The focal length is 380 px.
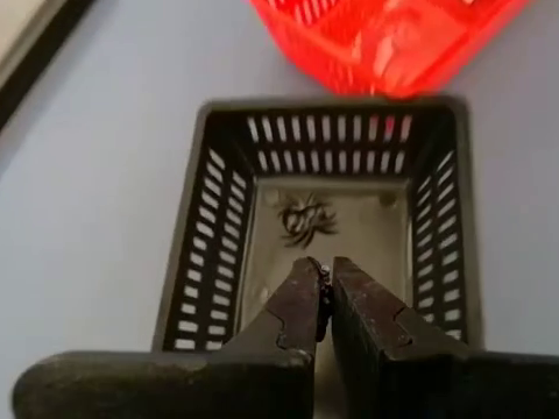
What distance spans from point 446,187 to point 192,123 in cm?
15.6

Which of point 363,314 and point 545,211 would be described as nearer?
point 363,314

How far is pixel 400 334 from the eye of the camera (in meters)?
0.06

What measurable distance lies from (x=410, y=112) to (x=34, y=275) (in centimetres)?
22.6

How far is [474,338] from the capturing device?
4.76 inches

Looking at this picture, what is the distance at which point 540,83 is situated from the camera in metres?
0.20

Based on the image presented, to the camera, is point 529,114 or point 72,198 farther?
point 72,198

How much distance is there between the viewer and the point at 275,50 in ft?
0.80

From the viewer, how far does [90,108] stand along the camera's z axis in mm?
259

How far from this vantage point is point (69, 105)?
26.4 cm

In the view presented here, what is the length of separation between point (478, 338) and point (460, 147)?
6.9 centimetres

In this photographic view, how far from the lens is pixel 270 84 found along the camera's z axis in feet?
0.78

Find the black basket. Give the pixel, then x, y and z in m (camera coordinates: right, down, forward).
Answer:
[325,221], at (0.024, 0.006, 0.197)

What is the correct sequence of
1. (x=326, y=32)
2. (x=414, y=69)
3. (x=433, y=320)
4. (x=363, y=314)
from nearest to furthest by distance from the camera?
(x=363, y=314)
(x=433, y=320)
(x=414, y=69)
(x=326, y=32)

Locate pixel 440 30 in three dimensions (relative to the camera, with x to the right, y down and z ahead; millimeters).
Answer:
(95, -105, 223)

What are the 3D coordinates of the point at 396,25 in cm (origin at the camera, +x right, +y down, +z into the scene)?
(7.1, -11.2, 23.1)

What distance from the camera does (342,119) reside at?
166 mm

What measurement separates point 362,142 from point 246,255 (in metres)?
0.08
